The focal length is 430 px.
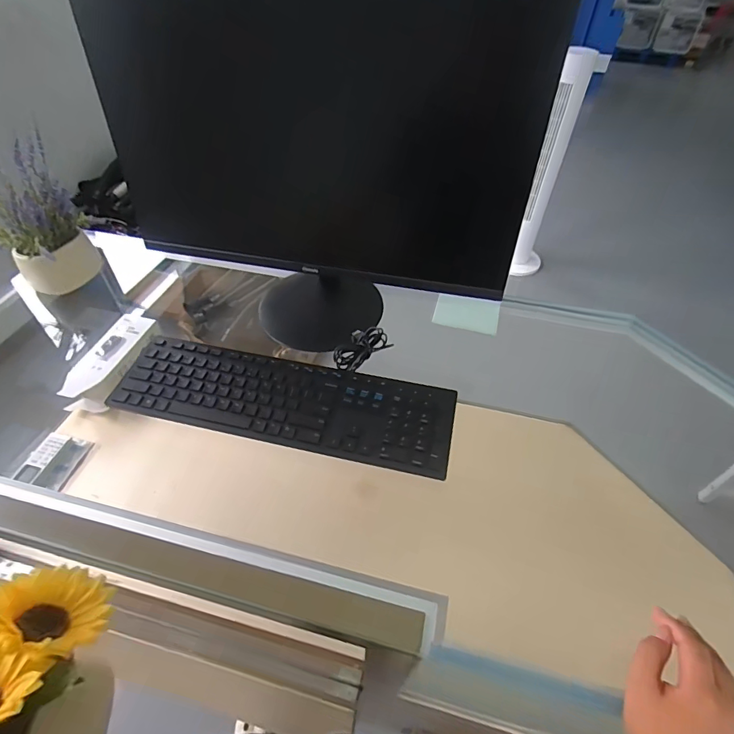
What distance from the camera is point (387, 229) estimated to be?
49.35 inches

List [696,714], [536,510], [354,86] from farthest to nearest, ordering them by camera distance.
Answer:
[354,86] > [536,510] > [696,714]

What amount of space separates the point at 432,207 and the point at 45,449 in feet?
3.425

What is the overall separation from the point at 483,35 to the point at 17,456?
1.247 meters

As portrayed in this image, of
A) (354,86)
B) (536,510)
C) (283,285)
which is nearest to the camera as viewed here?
(283,285)

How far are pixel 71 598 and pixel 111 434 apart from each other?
0.603 metres

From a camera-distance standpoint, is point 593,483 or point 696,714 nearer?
point 696,714

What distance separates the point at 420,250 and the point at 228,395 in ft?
2.763

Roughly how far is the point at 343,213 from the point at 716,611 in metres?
1.141

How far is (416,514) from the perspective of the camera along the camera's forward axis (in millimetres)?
879

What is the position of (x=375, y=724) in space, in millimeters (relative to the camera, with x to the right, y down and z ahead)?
(14, 580, 704)

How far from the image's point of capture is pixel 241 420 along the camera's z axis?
53.8 centimetres

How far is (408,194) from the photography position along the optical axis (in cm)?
115.3

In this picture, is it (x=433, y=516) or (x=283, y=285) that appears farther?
(x=433, y=516)

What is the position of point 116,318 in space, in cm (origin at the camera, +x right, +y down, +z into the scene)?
(-56.5, -10.8, 98.0)

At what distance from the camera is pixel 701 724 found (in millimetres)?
323

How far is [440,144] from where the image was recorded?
107.1 cm

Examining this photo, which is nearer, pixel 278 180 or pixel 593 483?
pixel 593 483

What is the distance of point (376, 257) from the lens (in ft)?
4.211

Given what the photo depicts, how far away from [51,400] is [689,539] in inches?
48.19

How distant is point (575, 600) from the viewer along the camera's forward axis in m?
0.784

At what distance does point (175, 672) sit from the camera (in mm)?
689

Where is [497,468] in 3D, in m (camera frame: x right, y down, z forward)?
(0.255, 0.198, 0.846)
